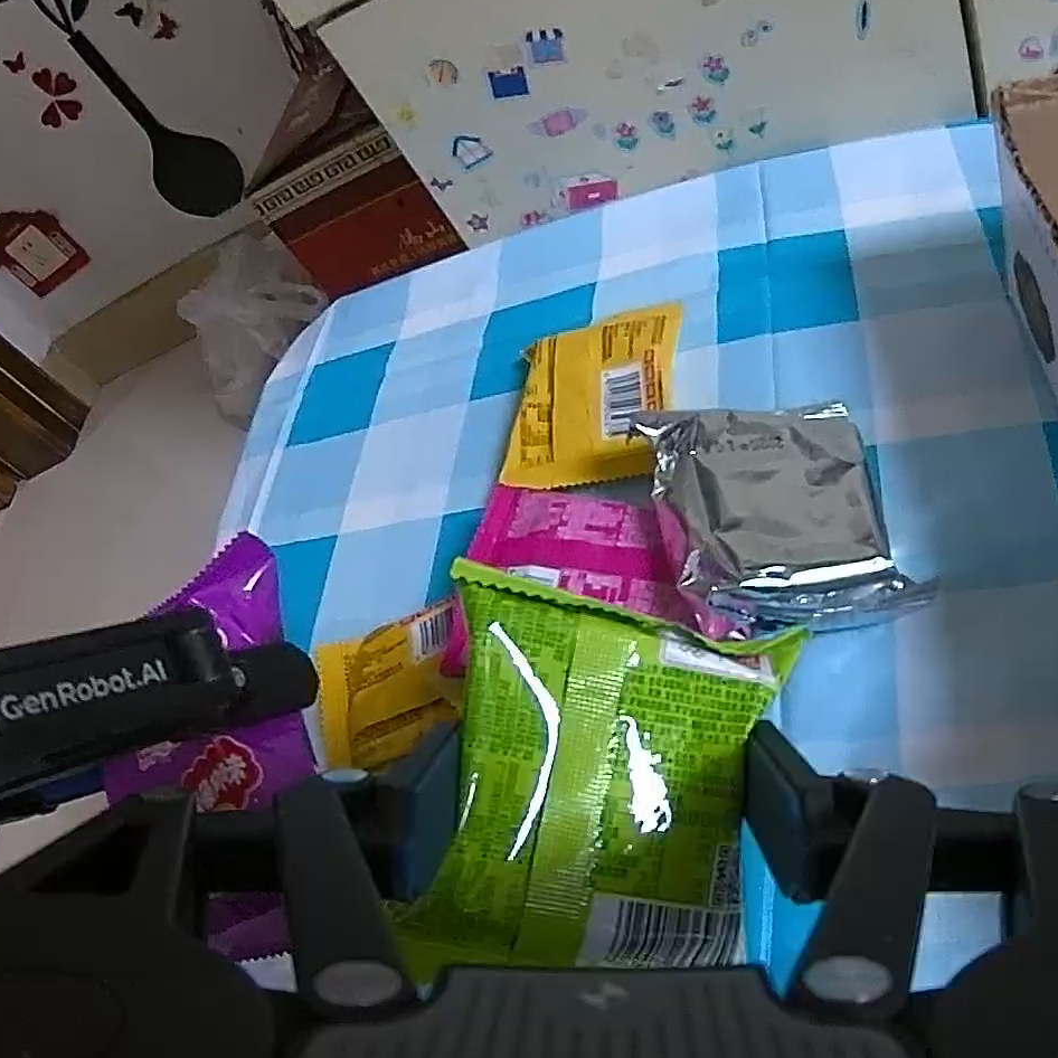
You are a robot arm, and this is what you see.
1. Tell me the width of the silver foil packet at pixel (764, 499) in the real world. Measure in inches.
Approximately 2.3 inches.
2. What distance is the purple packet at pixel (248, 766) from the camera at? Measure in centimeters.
Roughly 17.6 centimeters.
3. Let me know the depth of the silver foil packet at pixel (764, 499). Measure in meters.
Maybe 0.219 meters.
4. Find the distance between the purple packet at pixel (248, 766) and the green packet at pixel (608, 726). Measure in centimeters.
Roughly 9.8 centimeters in a straight line.
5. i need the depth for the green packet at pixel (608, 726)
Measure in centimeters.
Around 12.9 centimeters.
